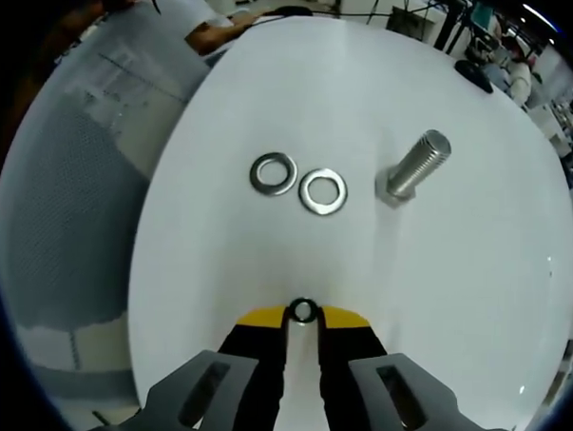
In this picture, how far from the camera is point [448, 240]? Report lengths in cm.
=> 12.5 cm.
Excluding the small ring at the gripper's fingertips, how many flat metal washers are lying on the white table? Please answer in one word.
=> Two
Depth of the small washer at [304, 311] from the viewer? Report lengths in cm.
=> Approximately 11.9 cm.
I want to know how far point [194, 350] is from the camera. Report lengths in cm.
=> Its depth is about 11.3 cm.
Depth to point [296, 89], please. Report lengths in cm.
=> The depth is 17.7 cm.
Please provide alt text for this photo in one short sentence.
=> A gripper with yellow and black fingers faces metal washers and a standing bolt on a white table.
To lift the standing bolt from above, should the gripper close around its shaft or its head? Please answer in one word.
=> Shaft
